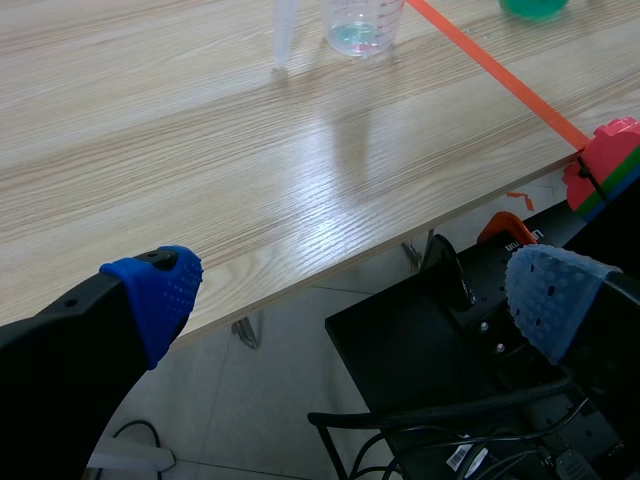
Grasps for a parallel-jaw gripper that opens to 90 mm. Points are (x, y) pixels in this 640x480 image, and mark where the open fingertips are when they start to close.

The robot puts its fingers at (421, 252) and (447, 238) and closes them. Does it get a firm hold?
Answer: Yes

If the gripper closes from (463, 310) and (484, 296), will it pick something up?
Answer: No

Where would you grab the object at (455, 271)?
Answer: [[441, 273], [463, 260]]

